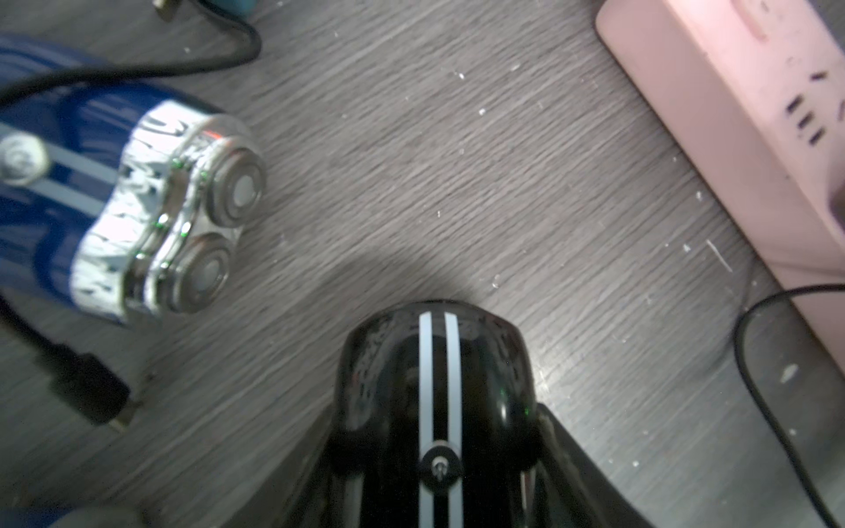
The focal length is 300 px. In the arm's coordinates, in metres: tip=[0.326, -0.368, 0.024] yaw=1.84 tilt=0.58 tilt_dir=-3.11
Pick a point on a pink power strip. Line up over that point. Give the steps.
Pink power strip: at (735, 68)
Where the gripper would land: (427, 412)
Offset right in the picture ≈ 0.096 m
Offset up in the picture ≈ 0.106 m
Picture right, in the arm's axes = (cos(yaw), sin(yaw)) = (cos(1.84), sin(1.84)) = (-0.266, 0.964)
Picture up, in the arm's axes = (-sin(yaw), cos(yaw)) = (-0.964, -0.266)
Move = offset right × picture right + offset up × picture up = 0.096 × (-0.266, 0.964) + 0.106 × (-0.964, -0.266) = (-0.128, 0.064) m
Target = tip + move = (0.326, -0.368) + (-0.128, 0.064) = (0.198, -0.304) m
Length of the move = √((-0.128)² + 0.064²) = 0.143 m
Lined up already (within 0.02 m)? 0.143 ≥ 0.02, so no
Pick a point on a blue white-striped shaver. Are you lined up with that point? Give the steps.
Blue white-striped shaver: at (133, 171)
Where the gripper would land: (427, 412)
Offset right in the picture ≈ -0.068 m
Offset up in the picture ≈ 0.063 m
Picture right, in the arm's axes = (cos(yaw), sin(yaw)) = (cos(1.84), sin(1.84)) = (-0.266, 0.964)
Picture up, in the arm's axes = (-sin(yaw), cos(yaw)) = (-0.964, -0.266)
Move = offset right × picture right + offset up × picture up = -0.068 × (-0.266, 0.964) + 0.063 × (-0.964, -0.266) = (-0.043, -0.082) m
Target = tip + move = (0.326, -0.368) + (-0.043, -0.082) = (0.283, -0.450) m
Length of the move = √((-0.043)² + (-0.082)²) = 0.093 m
Lined up (within 0.02 m)? 0.093 ≥ 0.02, so no
